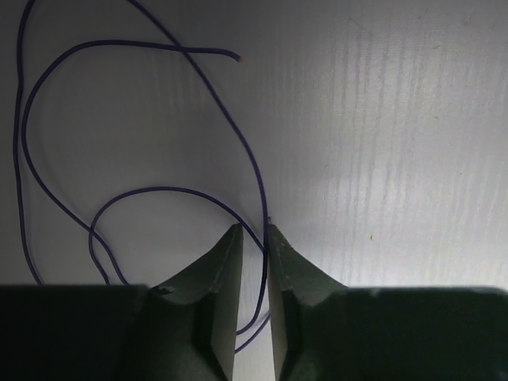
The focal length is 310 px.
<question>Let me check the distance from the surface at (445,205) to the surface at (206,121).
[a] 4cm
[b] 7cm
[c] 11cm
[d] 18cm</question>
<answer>c</answer>
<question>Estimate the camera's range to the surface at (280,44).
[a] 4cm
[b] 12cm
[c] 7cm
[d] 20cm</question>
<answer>b</answer>
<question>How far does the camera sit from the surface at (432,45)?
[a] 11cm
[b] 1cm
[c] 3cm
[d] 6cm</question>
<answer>a</answer>
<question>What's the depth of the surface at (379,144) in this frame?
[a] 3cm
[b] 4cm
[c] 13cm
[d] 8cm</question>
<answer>c</answer>
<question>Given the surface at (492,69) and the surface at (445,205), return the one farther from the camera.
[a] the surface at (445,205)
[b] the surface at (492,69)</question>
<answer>a</answer>
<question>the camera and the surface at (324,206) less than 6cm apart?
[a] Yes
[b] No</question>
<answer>b</answer>
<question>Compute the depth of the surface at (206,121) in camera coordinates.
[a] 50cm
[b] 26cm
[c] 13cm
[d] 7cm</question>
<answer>c</answer>
